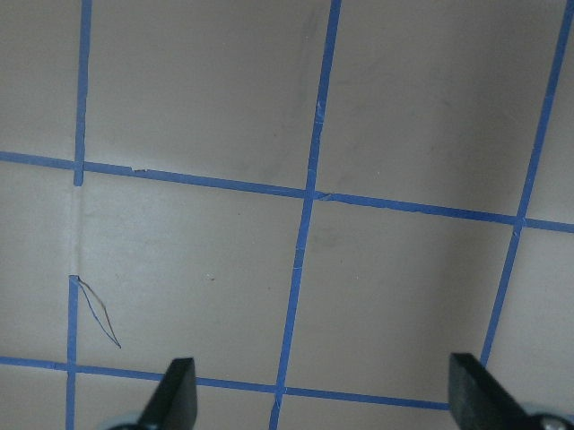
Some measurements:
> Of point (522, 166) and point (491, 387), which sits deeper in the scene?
Point (522, 166)
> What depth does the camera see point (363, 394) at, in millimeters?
505 mm
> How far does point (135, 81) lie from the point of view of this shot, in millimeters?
424 mm
